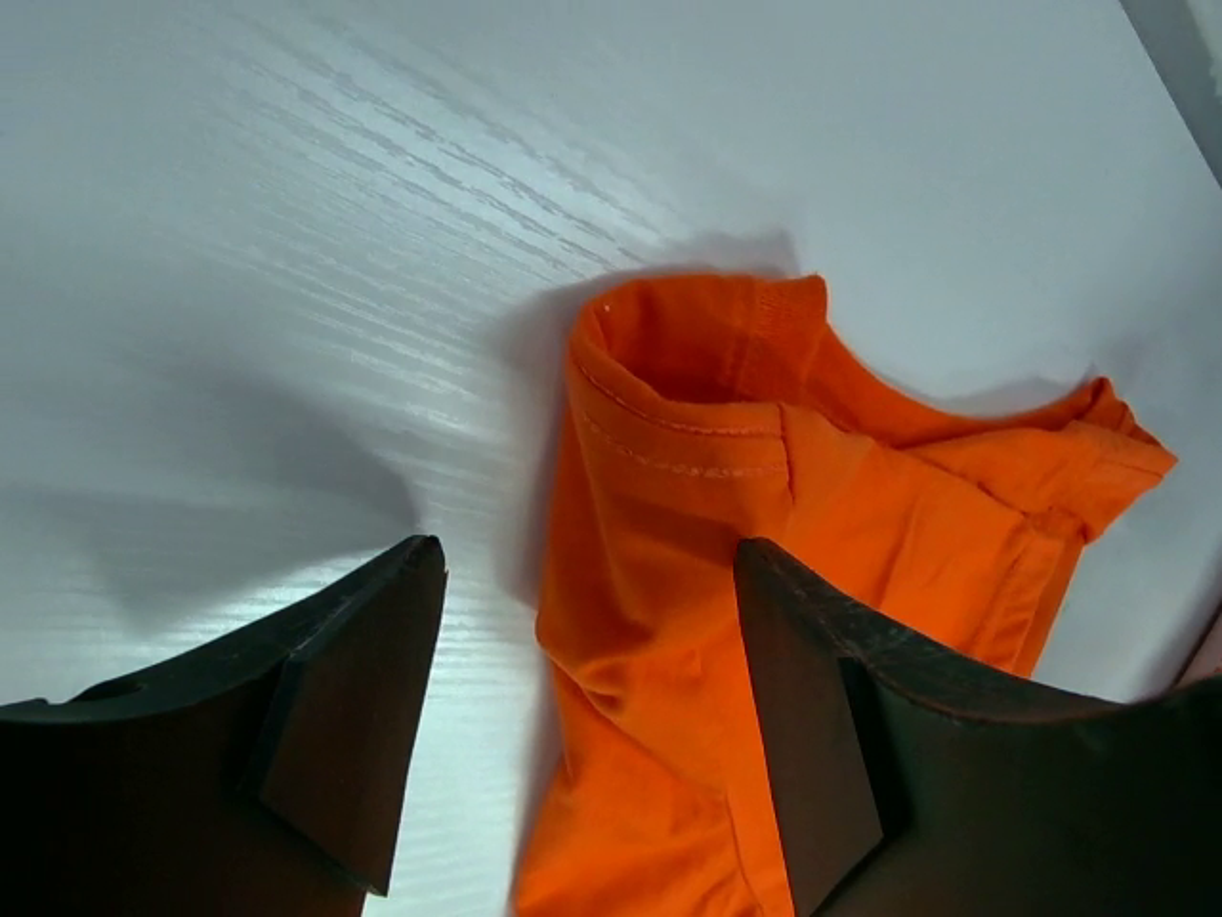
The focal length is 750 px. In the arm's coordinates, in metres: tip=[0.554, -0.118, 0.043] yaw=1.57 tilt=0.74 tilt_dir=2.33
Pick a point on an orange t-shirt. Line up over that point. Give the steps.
Orange t-shirt: at (722, 421)
Going straight down, the gripper lands at: (570, 537)
Gap right in the image ≈ 0.022 m
Gap up in the image ≈ 0.027 m
Image right, in the arm's axes = (cos(yaw), sin(yaw)) = (cos(1.57), sin(1.57)) = (0.001, 1.000)
Image up, in the arm's axes = (-sin(yaw), cos(yaw)) = (-1.000, 0.001)
Move = gap right × image right + gap up × image up = 0.022 × (0.001, 1.000) + 0.027 × (-1.000, 0.001) = (-0.027, 0.022) m
Goal = tip + move = (0.554, -0.118) + (-0.027, 0.022) = (0.527, -0.096) m
Length of the move = √((-0.027)² + 0.022²) = 0.035 m
Lined up to begin with (within 0.02 m)? 0.035 ≥ 0.02, so no
